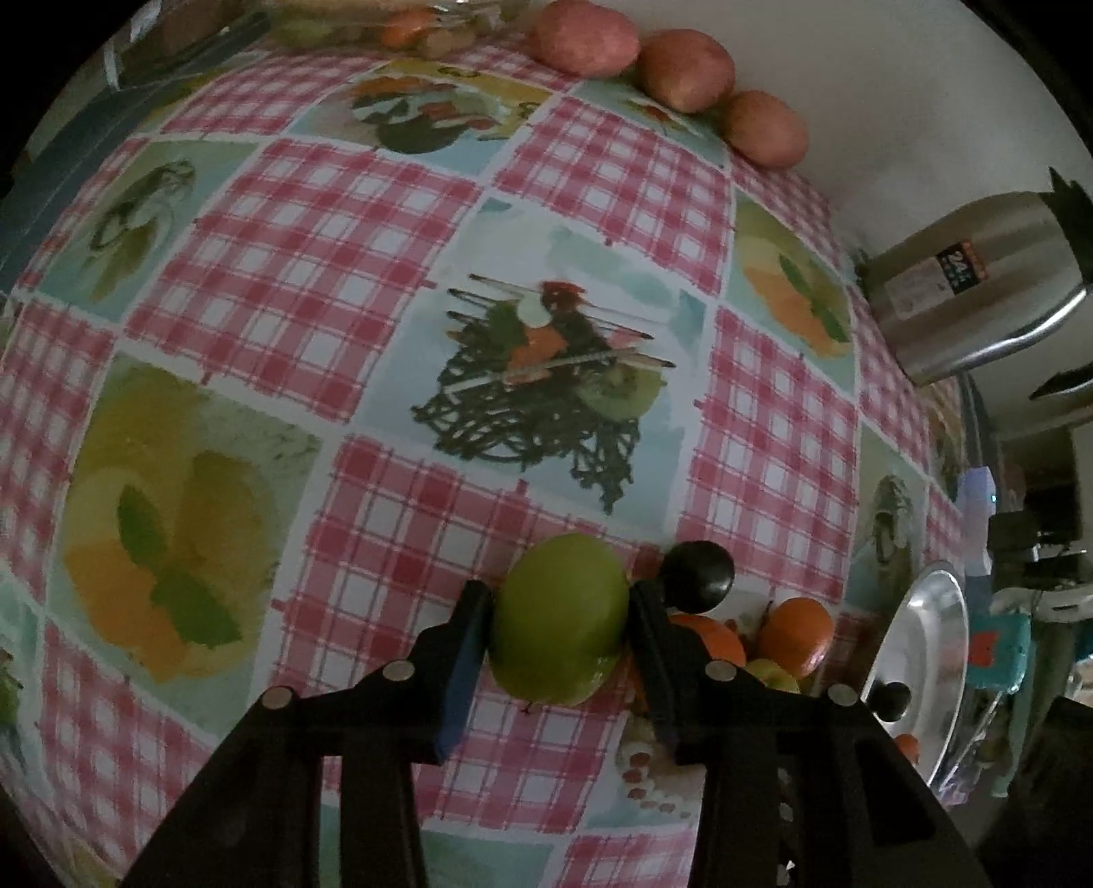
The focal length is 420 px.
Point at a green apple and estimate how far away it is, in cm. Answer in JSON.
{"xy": [560, 629], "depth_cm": 9.9}
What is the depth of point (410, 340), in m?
0.14
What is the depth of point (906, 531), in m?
0.22
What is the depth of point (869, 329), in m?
0.24
